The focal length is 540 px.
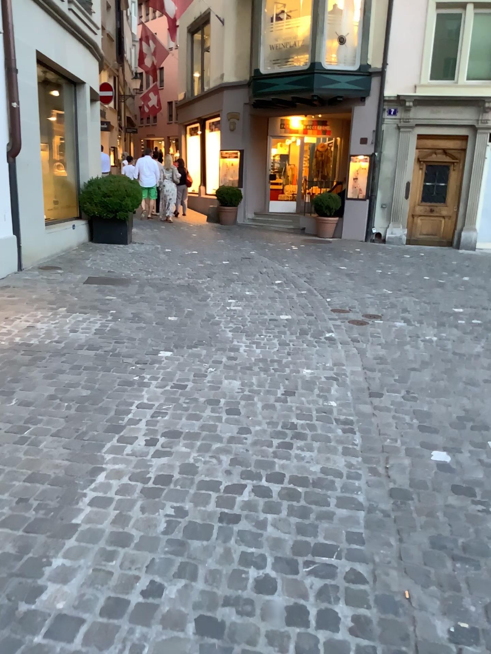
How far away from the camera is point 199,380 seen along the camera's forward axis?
3.46m

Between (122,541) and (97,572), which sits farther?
(122,541)

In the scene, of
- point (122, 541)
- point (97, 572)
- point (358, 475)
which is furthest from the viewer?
point (358, 475)

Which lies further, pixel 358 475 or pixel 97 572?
pixel 358 475

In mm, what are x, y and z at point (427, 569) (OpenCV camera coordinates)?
(626, 858, 1859)

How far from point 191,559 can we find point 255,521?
32cm

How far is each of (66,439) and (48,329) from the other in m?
1.95

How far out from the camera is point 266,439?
2732mm

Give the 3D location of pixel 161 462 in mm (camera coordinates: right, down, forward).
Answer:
(-379, 649, 2465)

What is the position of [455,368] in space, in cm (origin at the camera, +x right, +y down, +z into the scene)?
(153, 35, 393)

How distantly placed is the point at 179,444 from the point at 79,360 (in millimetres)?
1376

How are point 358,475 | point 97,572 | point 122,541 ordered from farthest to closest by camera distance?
point 358,475 > point 122,541 > point 97,572

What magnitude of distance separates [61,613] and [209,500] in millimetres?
727

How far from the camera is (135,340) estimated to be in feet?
13.9

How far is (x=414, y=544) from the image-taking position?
78.1 inches

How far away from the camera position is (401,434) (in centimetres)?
286

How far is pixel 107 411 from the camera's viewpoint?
294 centimetres

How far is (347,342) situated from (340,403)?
4.36 ft

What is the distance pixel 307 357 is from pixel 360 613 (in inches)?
97.2

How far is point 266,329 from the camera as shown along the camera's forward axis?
15.5 feet

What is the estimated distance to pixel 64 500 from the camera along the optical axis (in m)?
2.14

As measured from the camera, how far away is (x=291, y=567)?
6.04 ft
